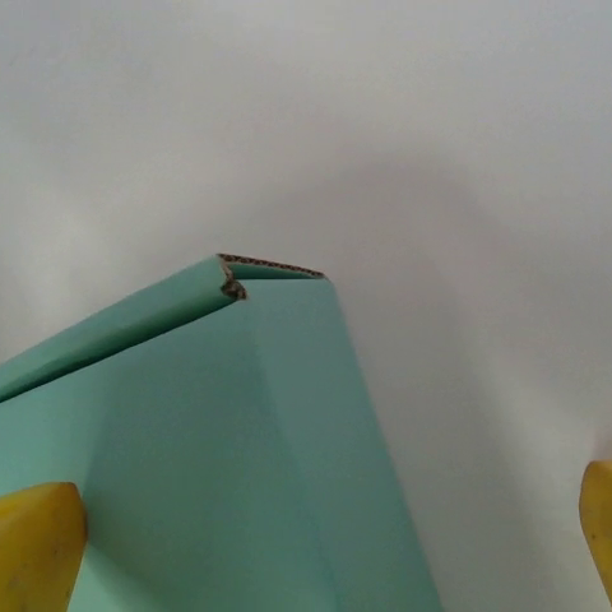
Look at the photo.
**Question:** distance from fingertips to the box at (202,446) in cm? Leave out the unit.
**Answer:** 2.7

